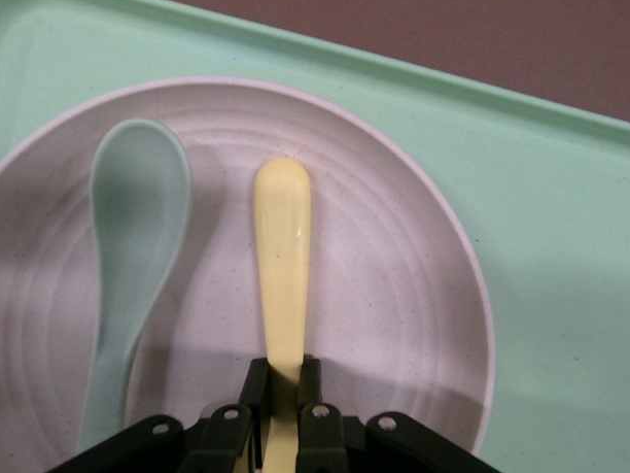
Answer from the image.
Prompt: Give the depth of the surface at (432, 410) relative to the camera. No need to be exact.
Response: I'd estimate 0.16 m.

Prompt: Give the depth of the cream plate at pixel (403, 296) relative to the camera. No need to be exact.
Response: I'd estimate 0.16 m.

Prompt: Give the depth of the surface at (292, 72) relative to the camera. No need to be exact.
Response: I'd estimate 0.16 m.

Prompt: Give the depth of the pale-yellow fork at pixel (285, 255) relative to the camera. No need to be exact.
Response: I'd estimate 0.15 m.

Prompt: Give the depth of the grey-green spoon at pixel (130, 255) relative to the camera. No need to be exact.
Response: I'd estimate 0.15 m.

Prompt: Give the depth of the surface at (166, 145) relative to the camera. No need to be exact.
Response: I'd estimate 0.14 m.

